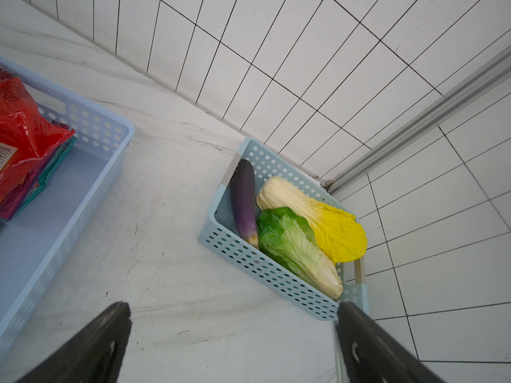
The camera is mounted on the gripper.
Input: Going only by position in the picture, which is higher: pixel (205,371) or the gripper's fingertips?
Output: the gripper's fingertips
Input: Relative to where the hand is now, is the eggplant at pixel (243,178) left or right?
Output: right
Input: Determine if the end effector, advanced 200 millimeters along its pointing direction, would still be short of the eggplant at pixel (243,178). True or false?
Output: true
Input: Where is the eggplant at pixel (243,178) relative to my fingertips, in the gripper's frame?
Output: right by 15 millimeters; down by 72 millimeters; forward by 309 millimeters
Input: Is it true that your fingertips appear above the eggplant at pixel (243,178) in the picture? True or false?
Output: false
